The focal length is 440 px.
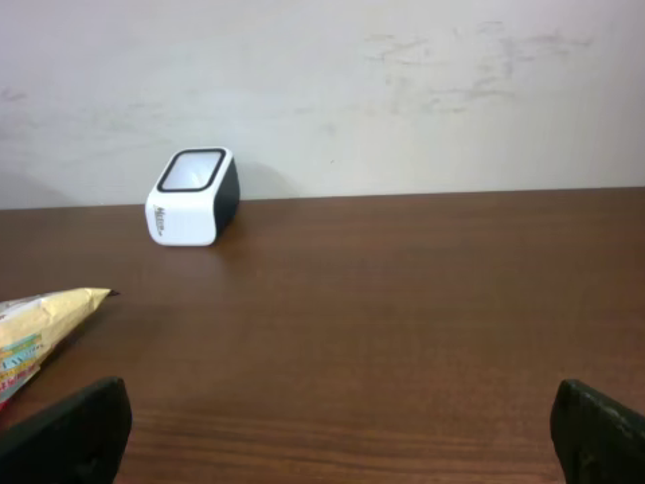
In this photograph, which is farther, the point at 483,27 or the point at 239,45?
the point at 239,45

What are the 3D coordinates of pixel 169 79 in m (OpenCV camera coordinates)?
(-0.205, -0.218, 0.592)

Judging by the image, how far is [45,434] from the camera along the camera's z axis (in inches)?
2.78

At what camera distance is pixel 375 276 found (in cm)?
44.9

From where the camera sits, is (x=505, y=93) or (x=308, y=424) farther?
(x=505, y=93)

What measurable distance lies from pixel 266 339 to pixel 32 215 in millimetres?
526

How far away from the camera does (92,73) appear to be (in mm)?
603

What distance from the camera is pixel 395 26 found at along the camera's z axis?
519 millimetres

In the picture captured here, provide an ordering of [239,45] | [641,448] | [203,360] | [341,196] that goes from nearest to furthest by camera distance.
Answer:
[641,448] < [203,360] < [239,45] < [341,196]

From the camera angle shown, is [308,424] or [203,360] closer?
[308,424]

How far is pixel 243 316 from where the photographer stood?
16.22 inches

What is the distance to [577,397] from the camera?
8.3cm

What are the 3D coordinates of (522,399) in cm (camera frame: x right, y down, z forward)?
(13.8, 10.9, 29.6)

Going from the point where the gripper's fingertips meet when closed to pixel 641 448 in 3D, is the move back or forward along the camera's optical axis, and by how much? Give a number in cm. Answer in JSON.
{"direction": "back", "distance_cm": 2.9}

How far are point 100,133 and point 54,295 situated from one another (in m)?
0.365

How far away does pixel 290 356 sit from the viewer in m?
0.358

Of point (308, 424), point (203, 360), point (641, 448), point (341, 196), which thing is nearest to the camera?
point (641, 448)

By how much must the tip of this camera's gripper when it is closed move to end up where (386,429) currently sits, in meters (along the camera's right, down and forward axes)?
(0.039, 0.090, 0.193)

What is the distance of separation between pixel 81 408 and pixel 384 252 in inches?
16.71

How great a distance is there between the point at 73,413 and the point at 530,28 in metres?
0.580

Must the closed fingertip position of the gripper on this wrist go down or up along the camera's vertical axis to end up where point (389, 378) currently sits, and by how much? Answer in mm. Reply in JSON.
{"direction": "down", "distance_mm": 68}

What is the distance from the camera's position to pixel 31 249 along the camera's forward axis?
0.589m

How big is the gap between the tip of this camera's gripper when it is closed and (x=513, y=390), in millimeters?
257

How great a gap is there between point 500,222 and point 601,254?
116mm

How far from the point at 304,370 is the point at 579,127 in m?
0.468

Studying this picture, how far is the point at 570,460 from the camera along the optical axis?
0.086m

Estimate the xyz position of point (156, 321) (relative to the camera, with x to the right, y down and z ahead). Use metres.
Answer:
(-0.157, 0.076, 0.418)
